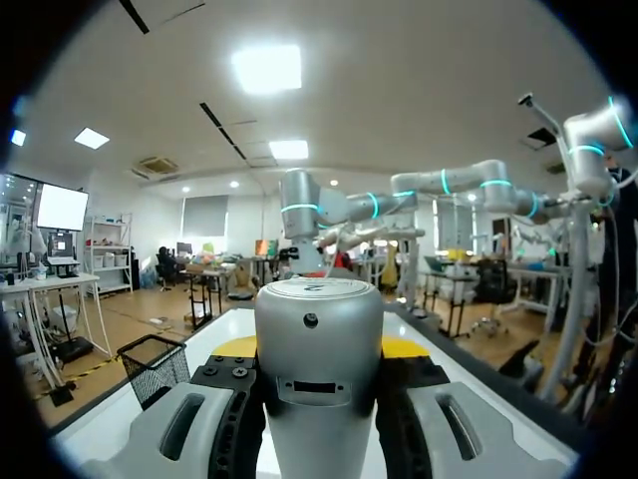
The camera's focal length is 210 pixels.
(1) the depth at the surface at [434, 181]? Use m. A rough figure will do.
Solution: 0.71m
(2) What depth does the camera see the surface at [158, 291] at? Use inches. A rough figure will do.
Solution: 138in
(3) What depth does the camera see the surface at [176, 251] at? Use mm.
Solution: 4602mm
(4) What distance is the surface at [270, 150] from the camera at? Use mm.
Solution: 3234mm
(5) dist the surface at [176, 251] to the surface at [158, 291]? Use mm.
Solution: 1410mm
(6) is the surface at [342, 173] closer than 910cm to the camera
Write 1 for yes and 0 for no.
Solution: 1
